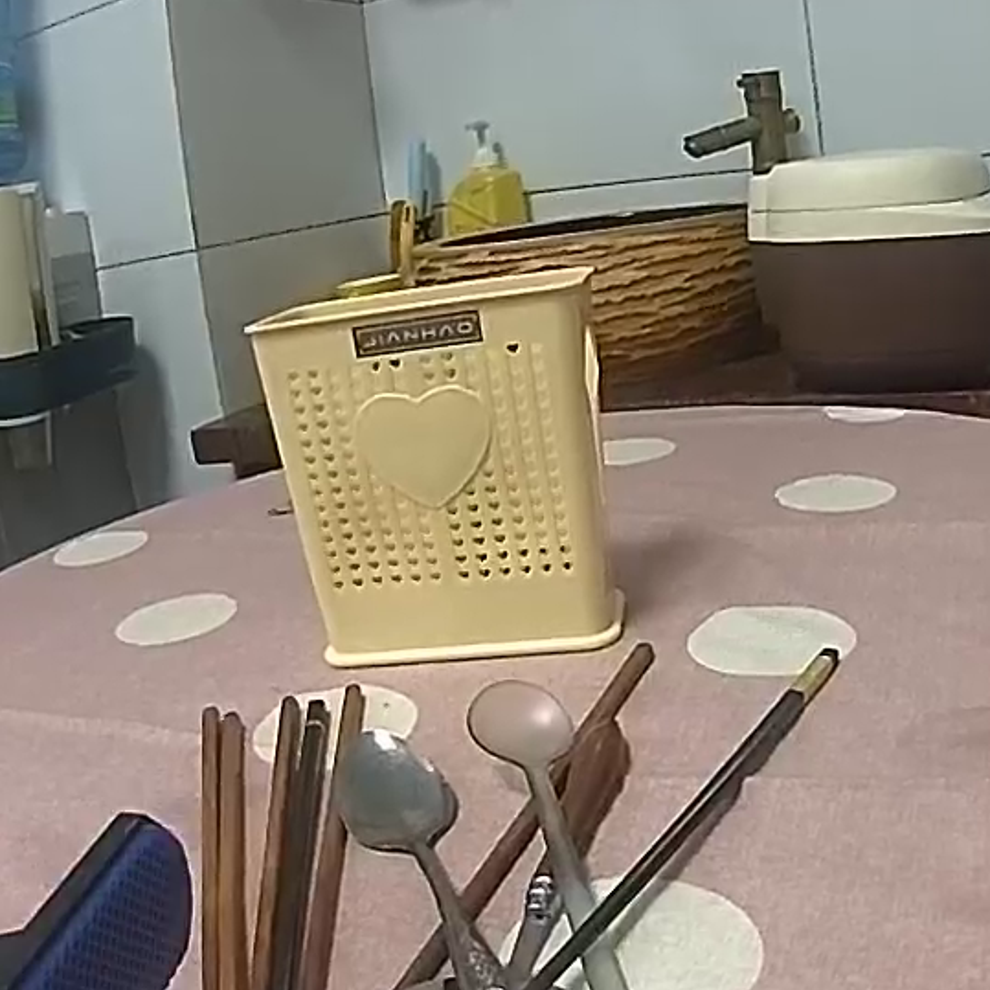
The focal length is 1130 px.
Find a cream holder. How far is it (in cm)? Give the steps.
Pixel: (443, 482)
Edges: (417, 289), (454, 656)
Size in the image = sqrt((454 - 417)^2 + (656 - 289)^2) = 369 px
Real size: about 15.8 cm
Distance from the camera = focal length * real size / size in the image = 1130 * 15.8 / 369 = 48.4 cm
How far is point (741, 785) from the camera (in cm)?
35.3
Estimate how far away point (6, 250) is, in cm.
93.6
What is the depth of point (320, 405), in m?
0.449
